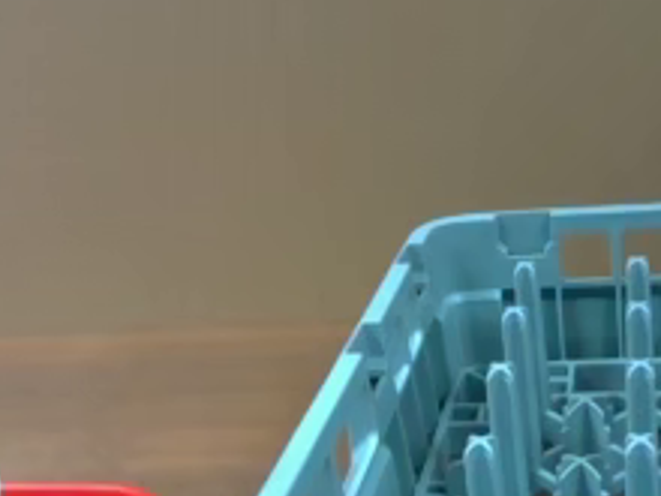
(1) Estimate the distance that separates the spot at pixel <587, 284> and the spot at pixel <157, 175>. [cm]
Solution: 32.0 centimeters
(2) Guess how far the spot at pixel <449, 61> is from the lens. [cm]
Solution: 59.9 centimeters
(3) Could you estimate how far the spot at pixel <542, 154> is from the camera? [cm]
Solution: 60.2 centimeters
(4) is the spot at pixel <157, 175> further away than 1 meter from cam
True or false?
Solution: false
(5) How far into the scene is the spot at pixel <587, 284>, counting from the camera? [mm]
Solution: 467 millimeters
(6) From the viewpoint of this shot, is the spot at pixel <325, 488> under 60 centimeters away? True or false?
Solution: true
